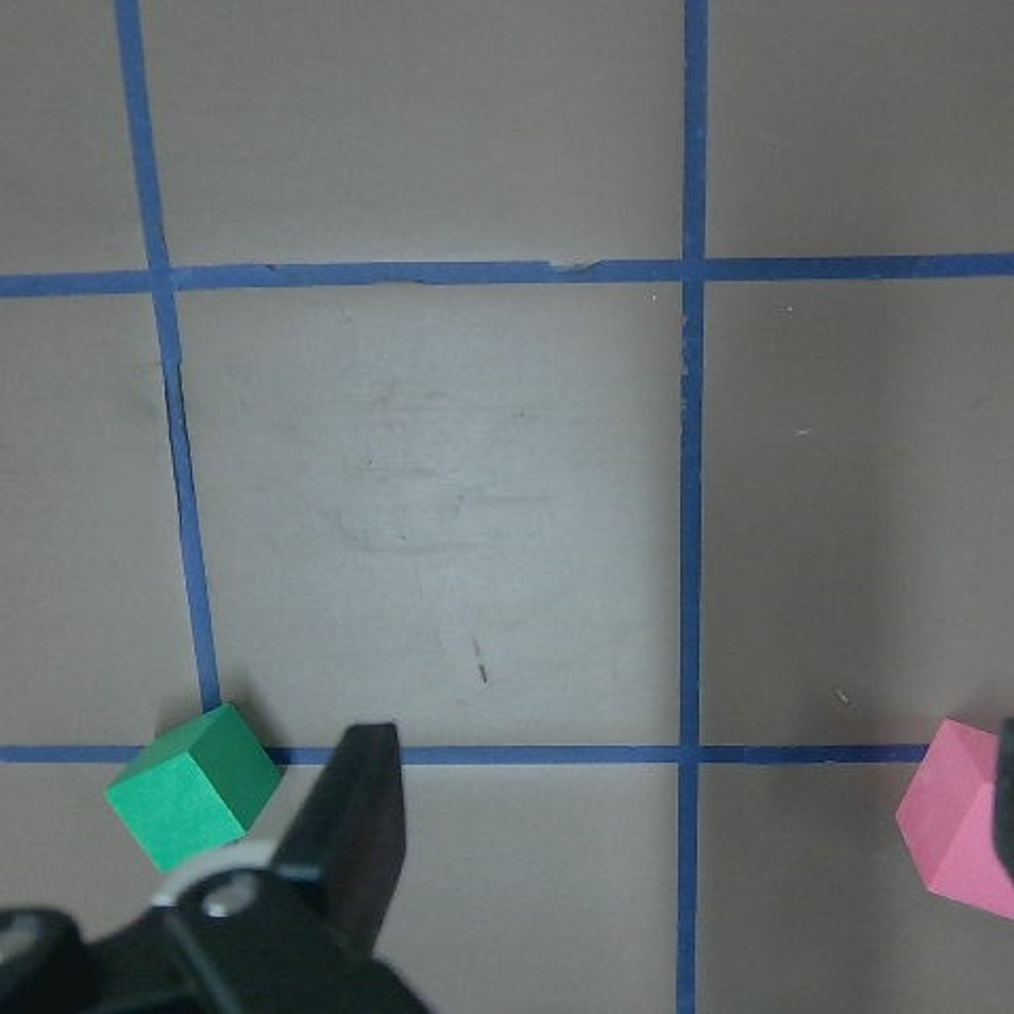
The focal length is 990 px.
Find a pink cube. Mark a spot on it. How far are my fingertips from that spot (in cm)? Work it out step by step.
Where the fingertips would meet: pixel (696, 743), depth ≈ 15.9 cm
Pink cube: pixel (943, 814), depth ≈ 45.2 cm
Ahead = object depth - fingertip depth = 45.2 - 15.9 = 29.3 cm
Right of the fingertips ≈ 13.4 cm
Down from the fingertips ≈ 10.4 cm
Distance = √(ahead² + right² + down²) = √(29.3² + 13.4² + 10.4²) = 33.9 cm
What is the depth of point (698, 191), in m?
0.428
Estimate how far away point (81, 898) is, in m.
0.523
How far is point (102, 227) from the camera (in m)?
0.436
